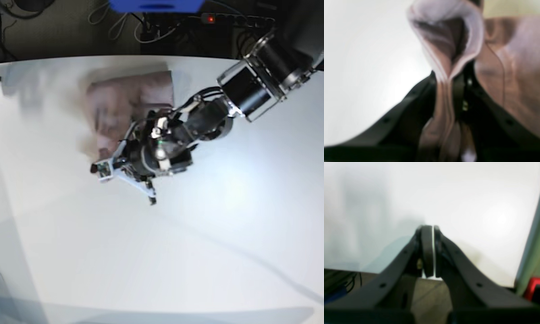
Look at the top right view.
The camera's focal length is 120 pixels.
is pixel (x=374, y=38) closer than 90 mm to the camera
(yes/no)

no

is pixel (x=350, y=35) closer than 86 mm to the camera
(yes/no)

no

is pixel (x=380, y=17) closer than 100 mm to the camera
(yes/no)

no

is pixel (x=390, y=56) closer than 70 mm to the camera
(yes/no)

no

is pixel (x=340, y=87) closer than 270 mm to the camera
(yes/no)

yes

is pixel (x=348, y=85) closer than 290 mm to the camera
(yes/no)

yes

